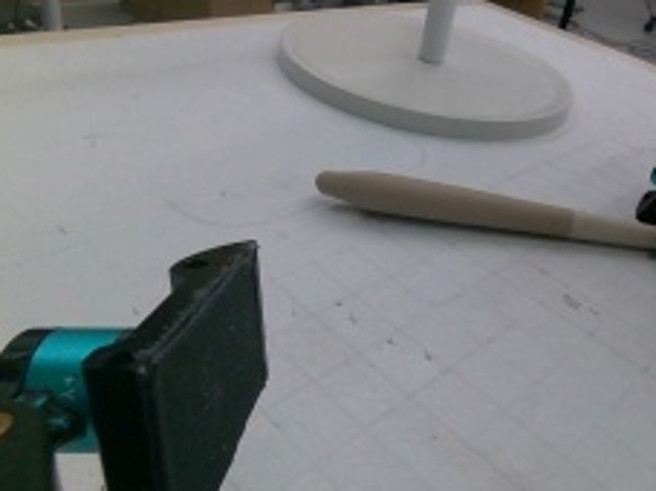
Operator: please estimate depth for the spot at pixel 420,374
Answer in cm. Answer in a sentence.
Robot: Seen from the camera, the spot at pixel 420,374 lies at a depth of 20.7 centimetres.
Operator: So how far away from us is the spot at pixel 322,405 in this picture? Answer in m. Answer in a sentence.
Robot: From the lens, the spot at pixel 322,405 is about 0.192 metres away.
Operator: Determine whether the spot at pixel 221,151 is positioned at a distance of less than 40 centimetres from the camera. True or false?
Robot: true
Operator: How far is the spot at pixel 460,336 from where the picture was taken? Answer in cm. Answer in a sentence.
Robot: Looking through the camera, the spot at pixel 460,336 is about 22.3 centimetres away.
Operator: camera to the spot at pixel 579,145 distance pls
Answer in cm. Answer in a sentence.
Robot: Looking through the camera, the spot at pixel 579,145 is about 37.8 centimetres away.
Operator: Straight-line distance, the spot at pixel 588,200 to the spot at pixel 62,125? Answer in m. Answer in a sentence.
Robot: Measured point to point, the spot at pixel 588,200 and the spot at pixel 62,125 are 0.267 metres apart.
